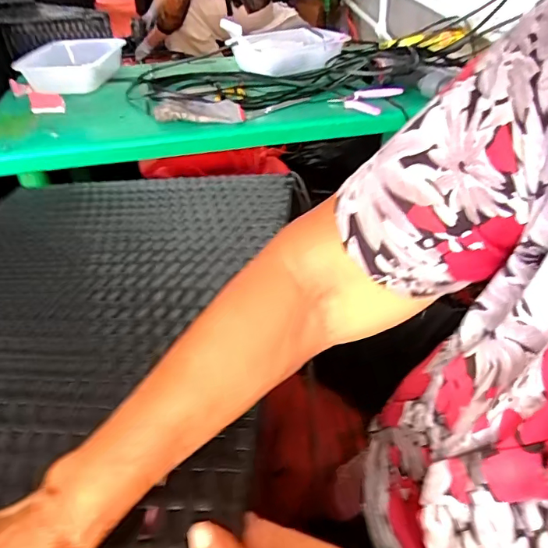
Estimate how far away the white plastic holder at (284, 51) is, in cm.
120.2
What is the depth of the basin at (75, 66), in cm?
118.0
